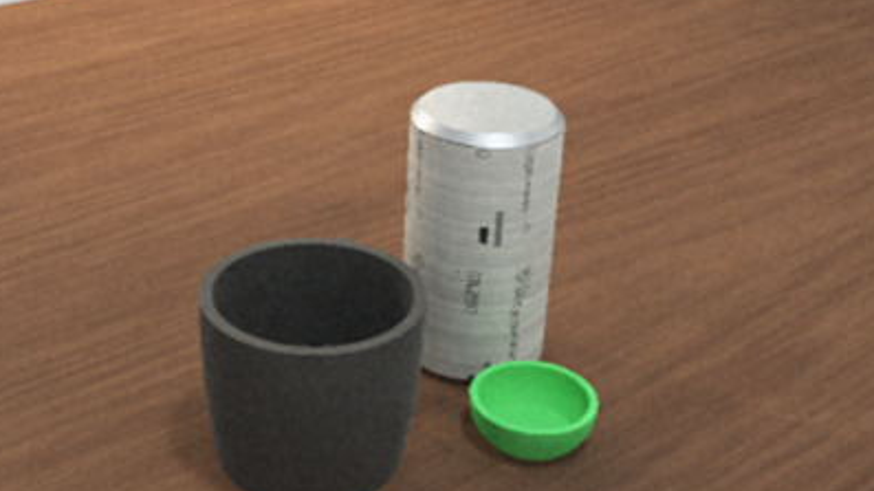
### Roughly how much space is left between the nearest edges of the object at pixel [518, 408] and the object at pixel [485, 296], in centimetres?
around 0.8 centimeters

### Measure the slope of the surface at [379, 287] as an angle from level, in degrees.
around 89 degrees

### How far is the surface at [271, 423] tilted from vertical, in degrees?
around 4 degrees

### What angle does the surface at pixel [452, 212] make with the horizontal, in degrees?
around 90 degrees

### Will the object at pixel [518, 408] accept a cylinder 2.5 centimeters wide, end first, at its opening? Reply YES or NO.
YES

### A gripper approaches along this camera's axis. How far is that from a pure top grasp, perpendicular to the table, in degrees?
around 62 degrees

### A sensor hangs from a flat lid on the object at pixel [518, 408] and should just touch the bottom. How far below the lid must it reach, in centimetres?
around 1.6 centimeters

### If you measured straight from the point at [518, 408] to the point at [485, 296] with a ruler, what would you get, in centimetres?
around 5.1 centimeters

